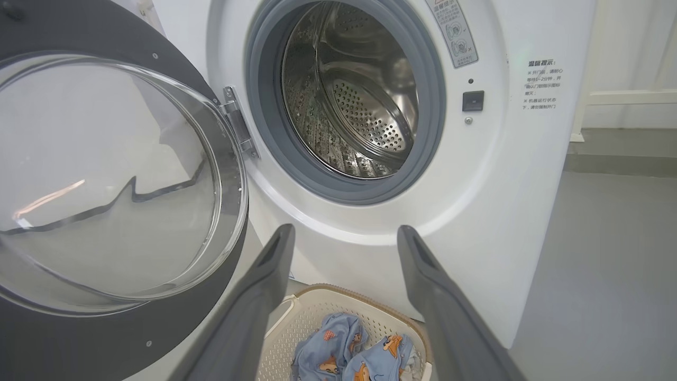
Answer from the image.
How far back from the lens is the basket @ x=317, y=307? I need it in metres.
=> 0.519 m
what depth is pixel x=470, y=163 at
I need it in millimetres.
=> 323 mm
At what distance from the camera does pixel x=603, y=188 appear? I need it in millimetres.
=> 745 mm
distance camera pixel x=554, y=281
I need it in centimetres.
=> 55.2 cm
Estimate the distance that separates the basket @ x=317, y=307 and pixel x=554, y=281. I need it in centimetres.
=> 51.4 cm
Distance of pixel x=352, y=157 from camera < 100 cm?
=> Yes
